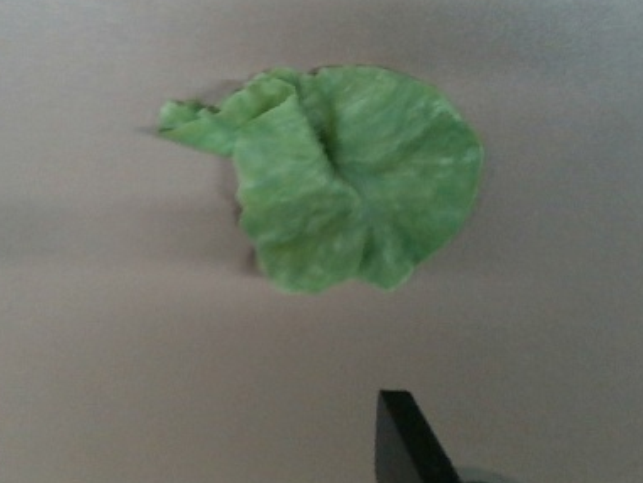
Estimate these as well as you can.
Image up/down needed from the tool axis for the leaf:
Up.
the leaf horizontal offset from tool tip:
Right 7 cm.
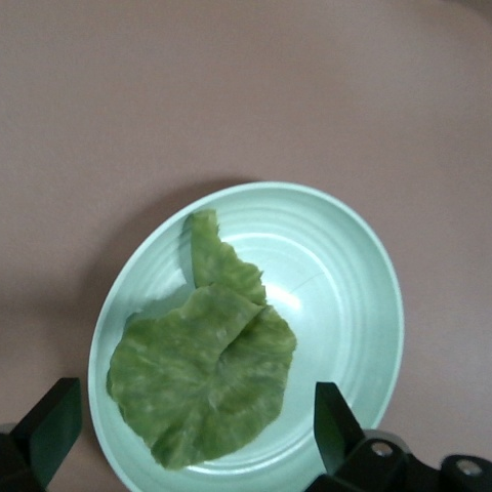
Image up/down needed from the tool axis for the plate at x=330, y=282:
Up.
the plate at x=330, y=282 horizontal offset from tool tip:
Right 8 cm.
